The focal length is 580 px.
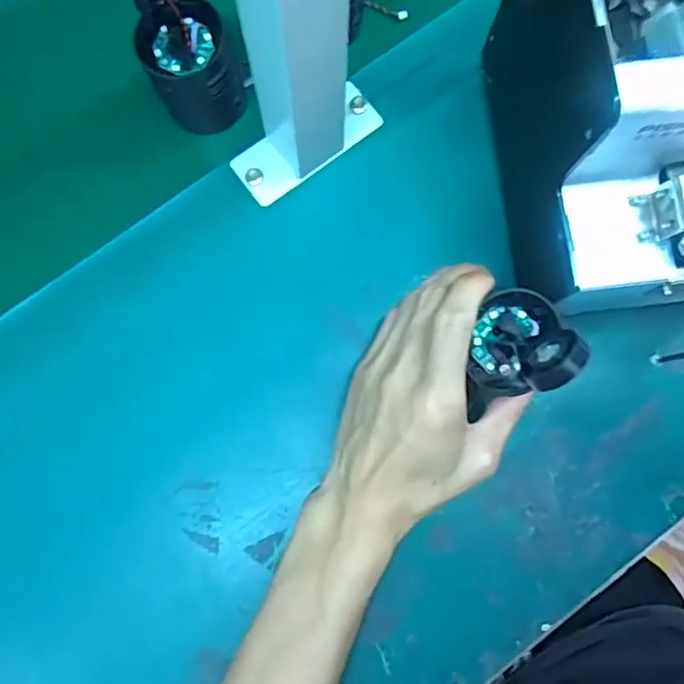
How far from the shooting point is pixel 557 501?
1.151ft

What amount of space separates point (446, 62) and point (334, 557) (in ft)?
1.054

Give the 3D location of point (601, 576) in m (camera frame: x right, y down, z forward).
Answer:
(0.153, 0.138, 0.347)

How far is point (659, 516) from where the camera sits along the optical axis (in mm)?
349

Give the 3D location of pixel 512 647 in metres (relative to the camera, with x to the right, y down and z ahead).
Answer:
(0.096, 0.172, 0.332)

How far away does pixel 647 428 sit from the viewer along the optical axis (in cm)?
34.9

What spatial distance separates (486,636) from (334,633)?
0.096m

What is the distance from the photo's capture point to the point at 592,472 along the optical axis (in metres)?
0.353

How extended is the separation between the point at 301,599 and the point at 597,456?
194mm

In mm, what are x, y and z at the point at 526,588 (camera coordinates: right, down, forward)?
(107, 143, 340)

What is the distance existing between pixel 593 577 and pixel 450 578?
87 millimetres

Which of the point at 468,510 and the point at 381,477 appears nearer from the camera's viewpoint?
the point at 381,477

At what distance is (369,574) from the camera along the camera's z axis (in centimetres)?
30.0

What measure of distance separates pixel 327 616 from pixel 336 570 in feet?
0.072

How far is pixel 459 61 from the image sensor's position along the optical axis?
1.262 feet

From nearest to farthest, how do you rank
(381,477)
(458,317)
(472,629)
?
(458,317)
(381,477)
(472,629)

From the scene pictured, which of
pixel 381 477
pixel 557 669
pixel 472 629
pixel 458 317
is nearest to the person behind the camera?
pixel 458 317

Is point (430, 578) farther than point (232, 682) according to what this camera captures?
Yes

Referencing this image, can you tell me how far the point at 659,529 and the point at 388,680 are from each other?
181mm

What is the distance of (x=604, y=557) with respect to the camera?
349mm

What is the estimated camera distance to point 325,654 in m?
0.290

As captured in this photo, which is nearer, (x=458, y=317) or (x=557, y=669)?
(x=458, y=317)

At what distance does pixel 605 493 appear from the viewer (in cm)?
35.2
